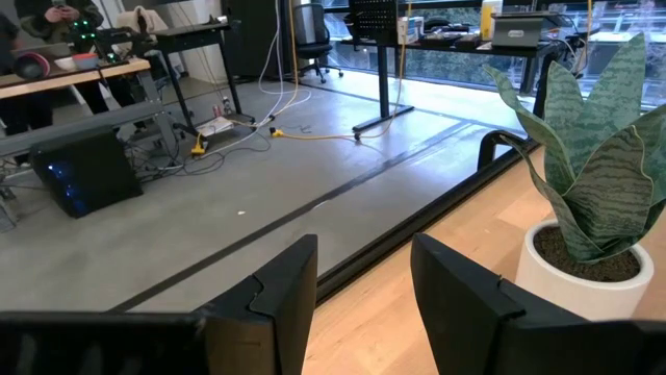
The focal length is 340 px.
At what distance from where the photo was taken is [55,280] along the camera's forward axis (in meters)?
1.86

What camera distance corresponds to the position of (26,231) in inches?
91.97

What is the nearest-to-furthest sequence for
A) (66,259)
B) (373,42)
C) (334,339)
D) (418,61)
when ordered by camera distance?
(334,339) → (66,259) → (373,42) → (418,61)

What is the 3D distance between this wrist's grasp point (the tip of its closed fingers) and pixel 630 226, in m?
0.23

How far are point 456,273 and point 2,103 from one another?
3368 millimetres

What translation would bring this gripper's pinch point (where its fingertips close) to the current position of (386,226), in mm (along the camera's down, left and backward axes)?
(184, -278, -1818)

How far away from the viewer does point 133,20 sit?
3.00 metres

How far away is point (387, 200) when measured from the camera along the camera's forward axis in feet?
7.09

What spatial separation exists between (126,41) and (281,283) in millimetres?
3306

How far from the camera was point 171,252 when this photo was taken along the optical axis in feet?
6.44

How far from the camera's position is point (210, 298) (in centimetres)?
162.3

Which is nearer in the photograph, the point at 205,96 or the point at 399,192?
the point at 399,192

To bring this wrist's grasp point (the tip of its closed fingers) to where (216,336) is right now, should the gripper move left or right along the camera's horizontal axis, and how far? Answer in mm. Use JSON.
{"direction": "left", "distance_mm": 23}

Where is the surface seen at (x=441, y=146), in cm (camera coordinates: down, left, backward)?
(-36.1, -85.8, -273.5)

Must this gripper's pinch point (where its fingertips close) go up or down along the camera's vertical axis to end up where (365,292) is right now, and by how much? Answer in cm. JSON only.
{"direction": "down", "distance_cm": 9.4}

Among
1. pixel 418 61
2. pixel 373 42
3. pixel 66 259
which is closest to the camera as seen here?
pixel 66 259

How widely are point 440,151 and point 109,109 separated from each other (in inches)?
109.84

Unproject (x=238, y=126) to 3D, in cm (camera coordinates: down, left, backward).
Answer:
(-69.4, 105.1, -363.6)

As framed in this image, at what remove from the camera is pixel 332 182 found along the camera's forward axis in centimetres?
242.8

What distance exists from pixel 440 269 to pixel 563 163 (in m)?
0.22

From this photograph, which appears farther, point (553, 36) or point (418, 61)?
point (418, 61)

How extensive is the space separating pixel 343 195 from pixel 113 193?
72.09 inches

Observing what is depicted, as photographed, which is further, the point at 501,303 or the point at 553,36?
the point at 553,36

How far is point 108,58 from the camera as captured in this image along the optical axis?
2.56m

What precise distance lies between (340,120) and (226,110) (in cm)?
128.4

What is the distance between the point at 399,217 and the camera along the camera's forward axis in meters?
1.99

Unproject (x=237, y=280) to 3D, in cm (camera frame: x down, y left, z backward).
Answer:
(45.4, 49.8, -170.3)
